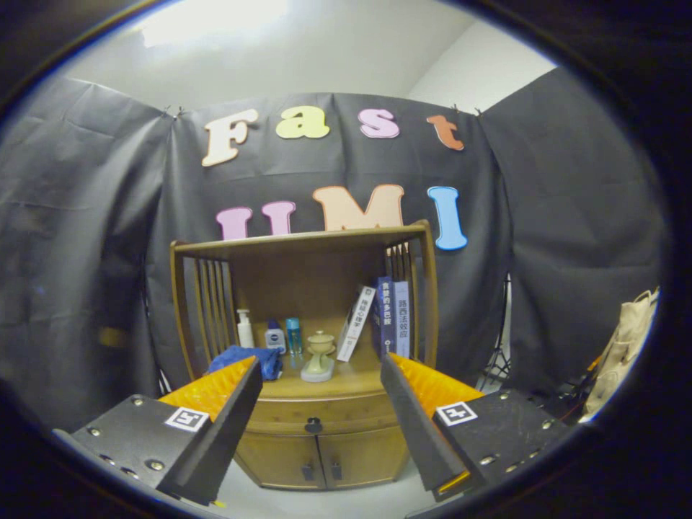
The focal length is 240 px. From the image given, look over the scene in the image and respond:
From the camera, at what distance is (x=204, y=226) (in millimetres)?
788

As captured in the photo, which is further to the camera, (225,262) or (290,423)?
(225,262)

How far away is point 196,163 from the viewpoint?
0.807m

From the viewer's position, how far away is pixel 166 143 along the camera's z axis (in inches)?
29.86

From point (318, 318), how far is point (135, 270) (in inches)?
28.90

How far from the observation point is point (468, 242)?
92.6cm

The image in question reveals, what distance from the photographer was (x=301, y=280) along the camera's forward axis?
0.782m

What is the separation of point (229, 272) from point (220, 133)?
0.765 meters

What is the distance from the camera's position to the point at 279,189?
2.757ft

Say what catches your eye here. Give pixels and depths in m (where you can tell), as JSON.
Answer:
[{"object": "pale green lidded cup", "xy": [319, 357], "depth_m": 0.531}, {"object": "wooden cabinet", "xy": [316, 454]}, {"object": "white pump bottle", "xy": [245, 330], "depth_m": 0.663}, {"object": "tabletop", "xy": [352, 380], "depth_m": 0.485}, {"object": "drawer", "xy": [316, 414], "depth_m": 0.388}, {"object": "slim light-blue bottle", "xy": [293, 336], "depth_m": 0.676}]

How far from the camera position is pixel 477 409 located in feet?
0.207

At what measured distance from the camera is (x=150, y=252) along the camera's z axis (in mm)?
682

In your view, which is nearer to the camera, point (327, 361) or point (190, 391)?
point (190, 391)

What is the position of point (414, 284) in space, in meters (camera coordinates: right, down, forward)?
(0.170, 0.068, 0.562)

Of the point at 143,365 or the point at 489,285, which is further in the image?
the point at 489,285

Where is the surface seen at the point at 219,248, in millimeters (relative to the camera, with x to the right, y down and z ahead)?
(-270, -30, 456)

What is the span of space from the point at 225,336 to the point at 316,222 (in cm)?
54.4

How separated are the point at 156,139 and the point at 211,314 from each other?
3.281 ft
